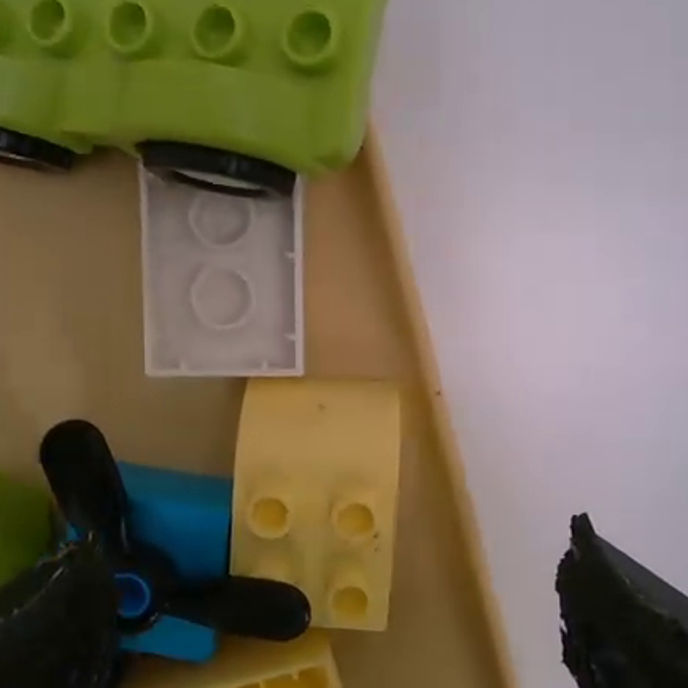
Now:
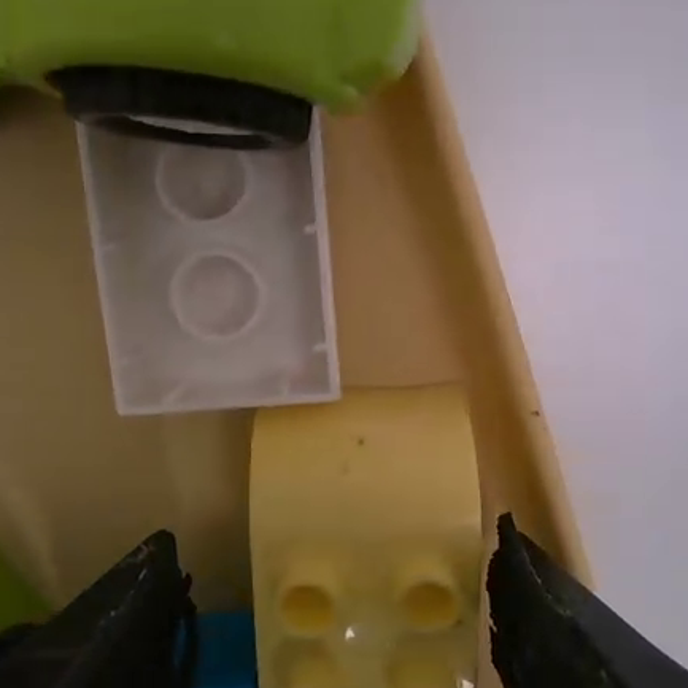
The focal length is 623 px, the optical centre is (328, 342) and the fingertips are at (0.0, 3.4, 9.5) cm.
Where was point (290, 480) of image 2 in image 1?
[268, 428]
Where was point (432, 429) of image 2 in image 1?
[373, 406]
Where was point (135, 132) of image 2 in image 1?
[180, 182]
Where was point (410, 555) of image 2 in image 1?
[347, 486]
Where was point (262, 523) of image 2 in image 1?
[241, 454]
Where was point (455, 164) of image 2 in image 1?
[391, 219]
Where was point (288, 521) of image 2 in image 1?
[259, 454]
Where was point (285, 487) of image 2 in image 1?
[259, 430]
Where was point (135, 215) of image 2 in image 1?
[173, 238]
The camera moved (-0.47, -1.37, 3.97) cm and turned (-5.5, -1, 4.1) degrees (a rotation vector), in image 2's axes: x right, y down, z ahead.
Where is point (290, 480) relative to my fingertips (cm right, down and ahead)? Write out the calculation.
In image 1: (268, 428)
Lens distortion: small
Corrected for the turn = (268, 428) rotated by (5.5, 1, -4.1) degrees = (284, 371)
Parallax in y = 371 − 480 = -109 px
Pixels from centre = 371 − 342 = 29 px
Depth = (focal length × move down − pixels from centre × move ahead) ÷ parallax = (623 × (-1.37) − 29 × 3.97) ÷ (-109) = (-853.51 − 115.13) ÷ (-109) = -968.64 ÷ (-109) = 8.9 cm
Right of the camera = (x − centre x) × depth ÷ focal length = (290 − 328) × 8.9 ÷ 623 = -0.5 cm
Down from the camera = (y − centre y) × depth ÷ focal length = (480 − 342) × 8.9 ÷ 623 = 2.0 cm
Offset = (right, down, depth) − fingertips = (-0.5, 2.0, 8.9) − (0.0, 3.4, 9.5) = (-0.5, -1.4, -0.6) cm
Would closing now pinch that exact spot? maybe
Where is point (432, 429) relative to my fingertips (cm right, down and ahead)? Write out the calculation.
In image 1: (373, 406)
Lens distortion: small
Corrected for the turn = (373, 406) rotated by (5.5, 1, -4.1) degrees = (386, 342)
Parallax in y = 342 − 429 = -87 px
Pixels from centre = 342 − 342 = 0 px
Depth = (focal length × move down − pixels from centre × move ahead) ÷ parallax = (623 × (-1.37) − 0 × 3.97) ÷ (-87) = (-853.51 − 0) ÷ (-87) = -853.51 ÷ (-87) = 9.8 cm
Right of the camera = (x − centre x) × depth ÷ focal length = (432 − 328) × 9.8 ÷ 623 = 1.6 cm
Down from the camera = (y − centre y) × depth ÷ focal length = (429 − 342) × 9.8 ÷ 623 = 1.4 cm
Offset = (right, down, depth) − fingertips = (1.6, 1.4, 9.8) − (0.0, 3.4, 9.5) = (1.6, -2.0, 0.3) cm
Would closing now pinch that exact spot? maybe
